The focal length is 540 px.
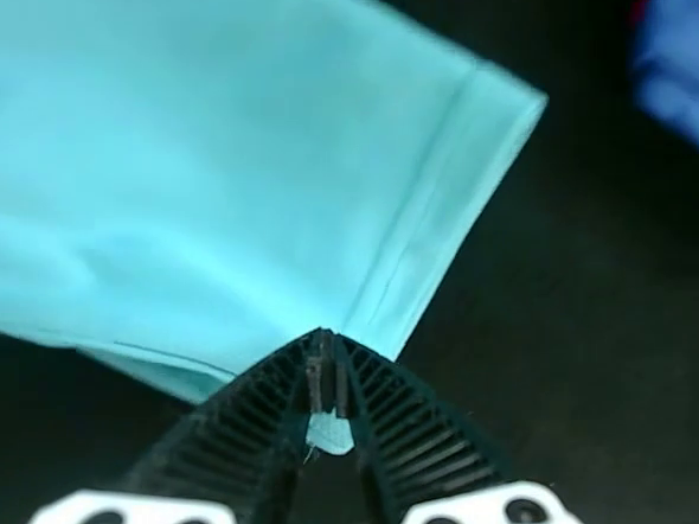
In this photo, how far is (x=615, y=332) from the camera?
198 millimetres

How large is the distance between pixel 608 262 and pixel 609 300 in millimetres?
14

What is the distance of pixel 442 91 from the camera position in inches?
7.32

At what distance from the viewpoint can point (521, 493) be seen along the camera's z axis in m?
0.08

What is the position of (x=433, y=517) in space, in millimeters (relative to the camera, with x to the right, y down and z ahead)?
(12, 36, 76)

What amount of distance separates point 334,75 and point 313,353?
107 millimetres

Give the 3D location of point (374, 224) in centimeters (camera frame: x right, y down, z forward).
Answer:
(0.9, -1.3, 18.6)

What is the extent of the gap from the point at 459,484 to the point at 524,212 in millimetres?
127

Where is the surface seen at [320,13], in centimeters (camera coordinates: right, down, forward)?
(-1.0, -8.4, 18.2)

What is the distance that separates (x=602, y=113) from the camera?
187 millimetres

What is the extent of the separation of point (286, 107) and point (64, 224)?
0.269ft

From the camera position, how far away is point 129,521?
0.07 metres

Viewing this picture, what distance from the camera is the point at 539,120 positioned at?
187 mm

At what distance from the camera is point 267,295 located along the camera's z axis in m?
0.18

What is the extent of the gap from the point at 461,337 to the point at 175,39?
0.470 feet

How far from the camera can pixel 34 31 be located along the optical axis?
17.4 centimetres

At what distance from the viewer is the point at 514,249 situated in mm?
193

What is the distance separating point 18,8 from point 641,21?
201 mm
